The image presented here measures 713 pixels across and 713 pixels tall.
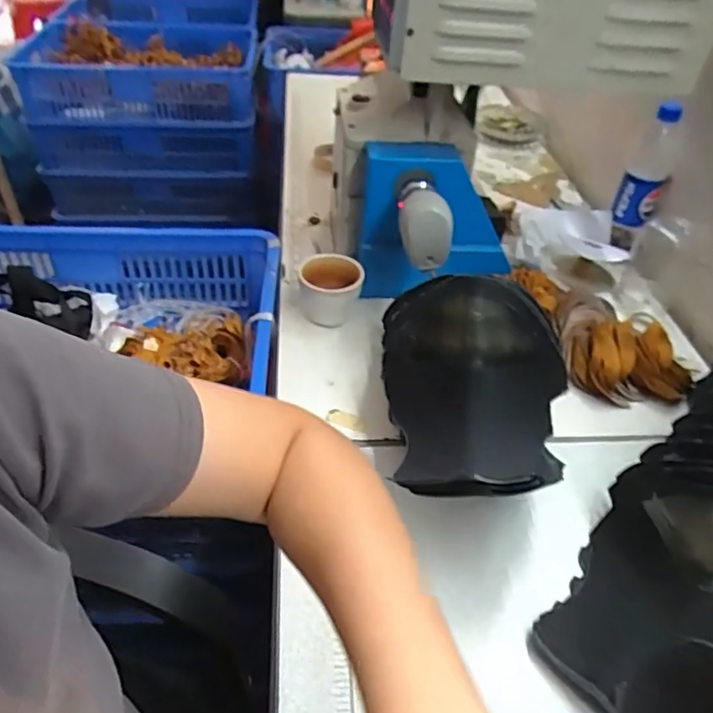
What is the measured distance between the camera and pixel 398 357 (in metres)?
0.590

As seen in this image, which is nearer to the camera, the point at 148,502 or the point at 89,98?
the point at 148,502

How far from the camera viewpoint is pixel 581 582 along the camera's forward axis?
525 mm

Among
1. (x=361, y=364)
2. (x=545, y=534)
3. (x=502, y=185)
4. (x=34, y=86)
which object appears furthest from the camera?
(x=34, y=86)

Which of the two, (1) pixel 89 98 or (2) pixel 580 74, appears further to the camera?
(1) pixel 89 98

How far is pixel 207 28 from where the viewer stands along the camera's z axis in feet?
5.524

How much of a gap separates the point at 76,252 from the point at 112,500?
0.739 meters

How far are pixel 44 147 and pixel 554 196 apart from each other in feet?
3.974

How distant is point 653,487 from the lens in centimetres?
49.3

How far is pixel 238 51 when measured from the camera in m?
1.609

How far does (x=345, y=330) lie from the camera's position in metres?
0.772

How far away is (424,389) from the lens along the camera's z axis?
56.1cm

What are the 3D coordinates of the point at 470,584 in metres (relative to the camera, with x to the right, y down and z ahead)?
(0.095, 0.191, 0.502)

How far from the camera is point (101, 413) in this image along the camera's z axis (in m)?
0.277

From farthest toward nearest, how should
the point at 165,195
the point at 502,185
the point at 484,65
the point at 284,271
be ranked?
1. the point at 165,195
2. the point at 502,185
3. the point at 284,271
4. the point at 484,65

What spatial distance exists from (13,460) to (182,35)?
5.986 feet

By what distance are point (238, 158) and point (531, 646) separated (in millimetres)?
1379

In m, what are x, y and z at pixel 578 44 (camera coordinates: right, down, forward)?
(0.228, -0.321, 0.617)

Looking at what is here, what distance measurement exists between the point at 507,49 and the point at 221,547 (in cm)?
67.0

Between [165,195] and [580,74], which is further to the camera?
[165,195]

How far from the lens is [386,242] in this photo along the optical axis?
77.3 centimetres

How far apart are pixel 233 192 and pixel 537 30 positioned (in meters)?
1.123

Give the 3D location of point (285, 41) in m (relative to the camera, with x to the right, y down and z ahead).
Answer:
(-0.203, -0.903, 1.719)
